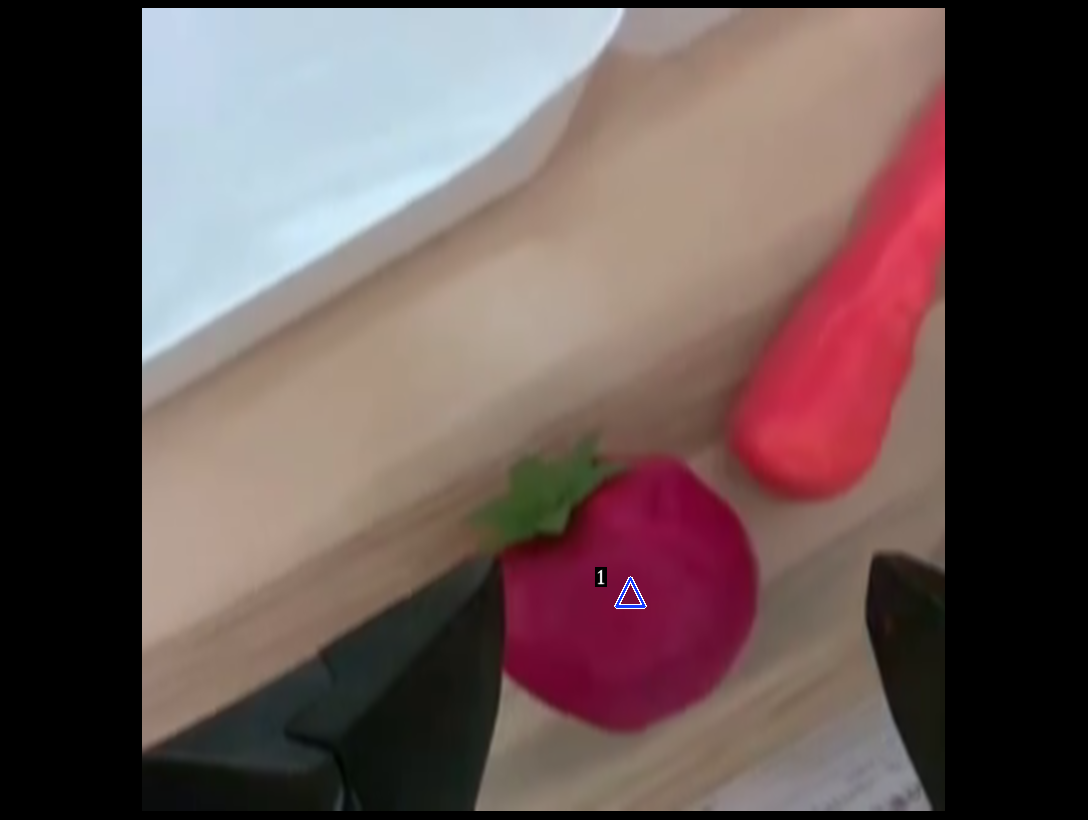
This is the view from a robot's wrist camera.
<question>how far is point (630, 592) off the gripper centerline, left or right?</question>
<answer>left 0.7 centimeters</answer>
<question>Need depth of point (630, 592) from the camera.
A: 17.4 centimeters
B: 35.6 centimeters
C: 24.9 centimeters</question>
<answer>A</answer>
